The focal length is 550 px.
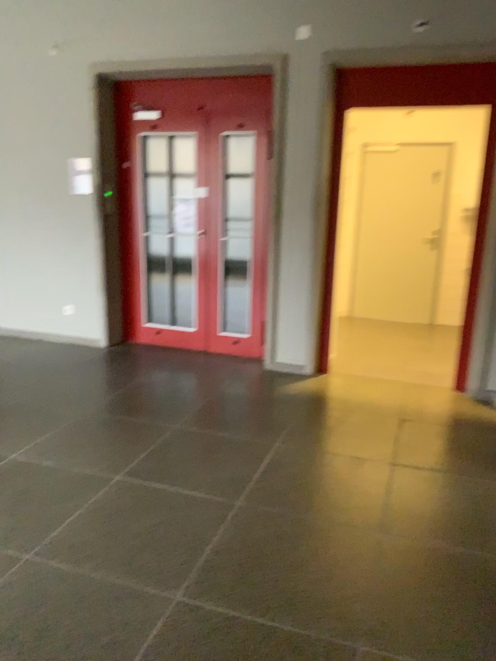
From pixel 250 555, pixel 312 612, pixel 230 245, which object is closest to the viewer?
pixel 312 612

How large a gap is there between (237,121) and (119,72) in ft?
3.58

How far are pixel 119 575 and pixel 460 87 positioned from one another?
3760 mm

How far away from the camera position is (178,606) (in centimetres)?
201

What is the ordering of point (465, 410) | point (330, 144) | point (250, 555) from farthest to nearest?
point (330, 144), point (465, 410), point (250, 555)

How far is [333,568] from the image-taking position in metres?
2.24

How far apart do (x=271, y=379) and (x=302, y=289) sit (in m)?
0.77

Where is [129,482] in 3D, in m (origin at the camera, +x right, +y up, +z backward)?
(-0.61, -0.82, -2.85)

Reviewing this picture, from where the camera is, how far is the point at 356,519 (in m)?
2.58

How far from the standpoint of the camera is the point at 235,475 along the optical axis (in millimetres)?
2957

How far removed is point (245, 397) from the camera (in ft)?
13.4

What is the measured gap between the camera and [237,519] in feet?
8.40

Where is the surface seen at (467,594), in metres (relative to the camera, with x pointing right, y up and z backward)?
(0.85, -1.04, -2.12)

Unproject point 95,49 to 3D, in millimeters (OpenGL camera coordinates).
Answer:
(-1271, 2303, -4637)

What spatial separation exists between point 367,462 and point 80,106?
3828mm

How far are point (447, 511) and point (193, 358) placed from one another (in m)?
2.75

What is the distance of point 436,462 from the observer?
3174 millimetres

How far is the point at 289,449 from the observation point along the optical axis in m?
3.28

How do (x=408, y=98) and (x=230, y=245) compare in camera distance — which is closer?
(x=408, y=98)

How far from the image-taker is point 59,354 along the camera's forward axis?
16.4 ft

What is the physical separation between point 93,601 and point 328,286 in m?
3.08

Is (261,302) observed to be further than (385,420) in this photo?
Yes

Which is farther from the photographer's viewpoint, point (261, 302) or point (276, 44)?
point (261, 302)
